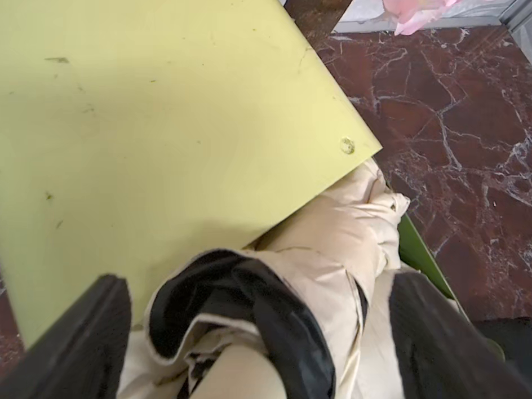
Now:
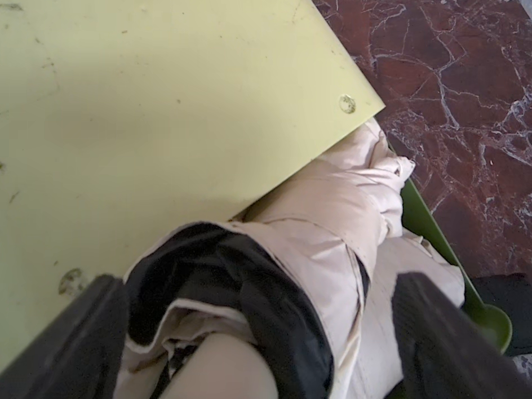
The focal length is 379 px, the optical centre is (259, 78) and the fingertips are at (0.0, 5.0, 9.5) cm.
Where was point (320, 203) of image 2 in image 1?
[323, 234]
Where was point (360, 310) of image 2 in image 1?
[359, 330]
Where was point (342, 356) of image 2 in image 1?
[344, 371]
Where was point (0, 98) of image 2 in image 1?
[49, 138]
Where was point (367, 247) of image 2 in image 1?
[365, 274]
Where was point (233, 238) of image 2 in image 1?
[246, 262]
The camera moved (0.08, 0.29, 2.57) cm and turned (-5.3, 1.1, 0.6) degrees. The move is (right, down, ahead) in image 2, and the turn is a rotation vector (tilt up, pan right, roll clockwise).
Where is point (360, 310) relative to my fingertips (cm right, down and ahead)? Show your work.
Same point in image 1: (359, 330)
Lens distortion: small
With the camera's turn undone = (359, 330) rotated by (5.3, -1.1, -0.6) degrees = (348, 280)
Shift in y = 280 - 310 = -30 px
Pixels from centre = 280 - 78 = 202 px
Depth = (focal length * move down - pixels from centre * move ahead) / shift = (379 * 0.29 - 202 * 2.57) / (-30) = (109.91 - 519.14) / (-30) = -409.23 / (-30) = 13.6 cm
Right of the camera: about 3.6 cm
Down from the camera: about 7.8 cm
Offset = (right, down, depth) - fingertips = (3.6, 7.8, 13.6) - (0.0, 5.0, 9.5) = (3.6, 2.8, 4.1) cm
If I closed now, would that point be between the fingertips? no
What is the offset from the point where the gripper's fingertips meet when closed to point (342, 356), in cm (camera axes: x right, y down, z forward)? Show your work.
Same point in image 1: (344, 371)
Lens distortion: small
With the camera's turn undone = (344, 371) rotated by (5.3, -1.1, -0.6) degrees = (334, 317)
Shift in y = 317 - 356 = -39 px
Pixels from centre = 317 - 78 = 239 px
Depth = (focal length * move down - pixels from centre * move ahead) / shift = (379 * 0.29 - 239 * 2.57) / (-39) = (109.91 - 614.23) / (-39) = -504.32 / (-39) = 12.9 cm
Right of the camera: about 2.9 cm
Down from the camera: about 8.9 cm
Offset = (right, down, depth) - fingertips = (2.9, 8.9, 12.9) - (0.0, 5.0, 9.5) = (2.9, 3.9, 3.4) cm
If I closed now, would that point be between the fingertips? no
